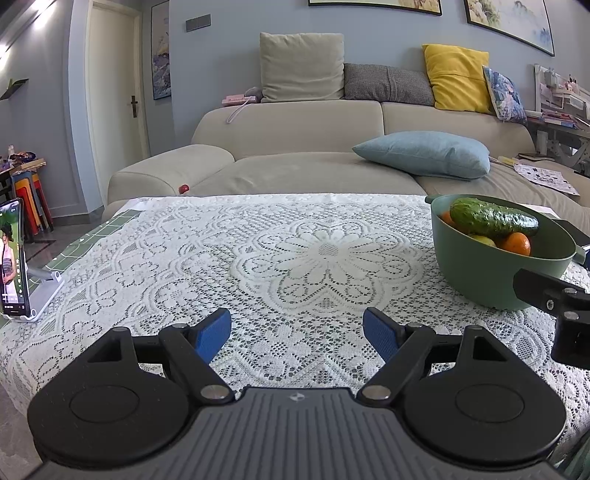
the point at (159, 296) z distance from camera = 29.9 centimetres
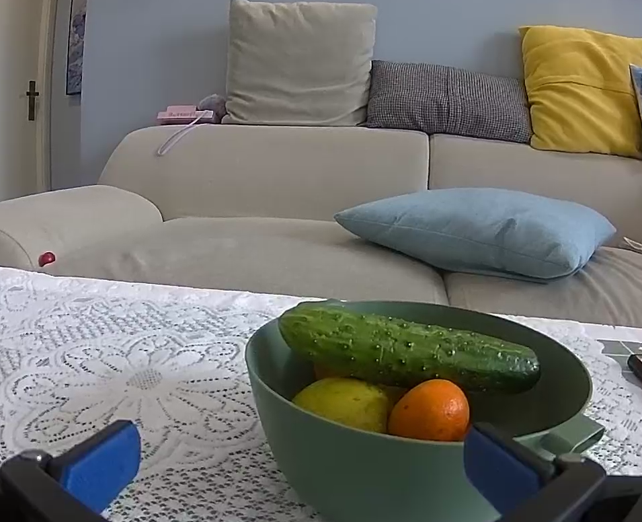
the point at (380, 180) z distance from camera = 135.4 centimetres
